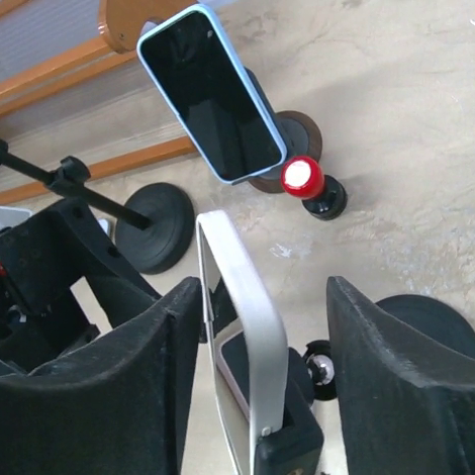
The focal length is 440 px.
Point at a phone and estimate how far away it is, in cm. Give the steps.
Pixel: (184, 50)
Opposite edges: (167, 21), (258, 173)
Span in pixels = √((258 - 167)² + (173 - 21)²) = 177 px
Physical span ≈ 14.9 cm
Distance = focal length × physical span / span in pixels = 440 × 14.9 / 177 = 37.0 cm
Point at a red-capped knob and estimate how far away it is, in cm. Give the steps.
Pixel: (303, 182)
Opposite edges: (303, 156), (303, 199)
Span in pixels = 199 - 156 = 43 px
Physical span ≈ 3.7 cm
Distance = focal length × physical span / span in pixels = 440 × 3.7 / 43 = 37.9 cm
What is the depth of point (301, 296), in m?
0.424
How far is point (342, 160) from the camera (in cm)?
44.0
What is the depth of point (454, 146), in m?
0.393
